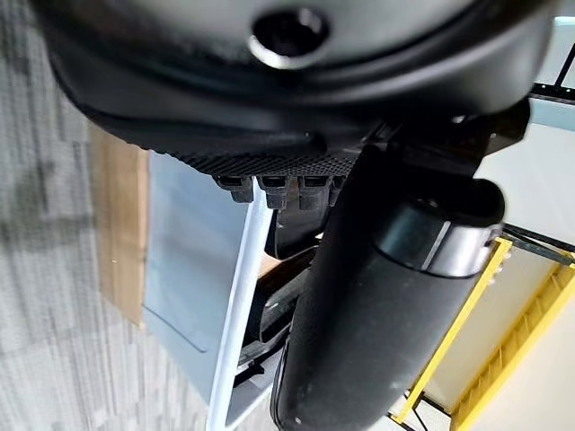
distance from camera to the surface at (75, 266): 60 centimeters
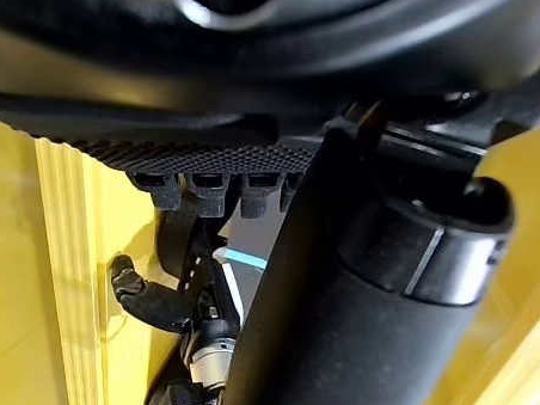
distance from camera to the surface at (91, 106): 7 centimeters
